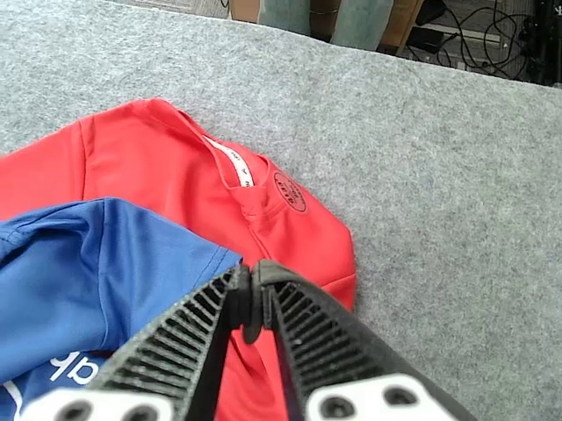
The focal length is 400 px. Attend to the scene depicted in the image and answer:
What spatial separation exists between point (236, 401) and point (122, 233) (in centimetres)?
12.6

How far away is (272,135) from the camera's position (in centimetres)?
30.7

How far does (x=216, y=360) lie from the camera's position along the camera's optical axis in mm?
105

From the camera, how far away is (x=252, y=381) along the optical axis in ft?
0.79

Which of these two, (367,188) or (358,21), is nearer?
(367,188)

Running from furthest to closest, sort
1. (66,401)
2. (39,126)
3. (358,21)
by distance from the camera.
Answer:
(358,21) → (39,126) → (66,401)

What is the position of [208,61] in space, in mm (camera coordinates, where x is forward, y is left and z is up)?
(327, 59, 124)

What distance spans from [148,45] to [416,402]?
1.121 feet

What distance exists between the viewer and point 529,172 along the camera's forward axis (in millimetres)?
296

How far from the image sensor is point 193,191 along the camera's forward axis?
11.02 inches

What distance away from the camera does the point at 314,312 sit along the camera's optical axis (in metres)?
0.11

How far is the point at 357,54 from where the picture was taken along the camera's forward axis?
0.33m

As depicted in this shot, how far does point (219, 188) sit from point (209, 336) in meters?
0.19

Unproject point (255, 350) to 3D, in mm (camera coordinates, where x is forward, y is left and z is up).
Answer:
(245, 15, -85)

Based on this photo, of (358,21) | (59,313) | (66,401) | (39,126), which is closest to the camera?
(66,401)

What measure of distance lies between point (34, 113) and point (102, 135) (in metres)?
0.07

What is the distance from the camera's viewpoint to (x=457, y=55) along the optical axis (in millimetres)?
1098

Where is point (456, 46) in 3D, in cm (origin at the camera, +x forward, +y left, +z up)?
(110.8, -48.9, 46.4)

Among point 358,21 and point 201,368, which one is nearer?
point 201,368

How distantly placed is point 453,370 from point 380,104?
0.20 meters

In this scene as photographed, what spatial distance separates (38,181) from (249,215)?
160 mm

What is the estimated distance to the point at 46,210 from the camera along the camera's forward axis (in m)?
0.24

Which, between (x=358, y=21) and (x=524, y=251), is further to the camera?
(x=358, y=21)
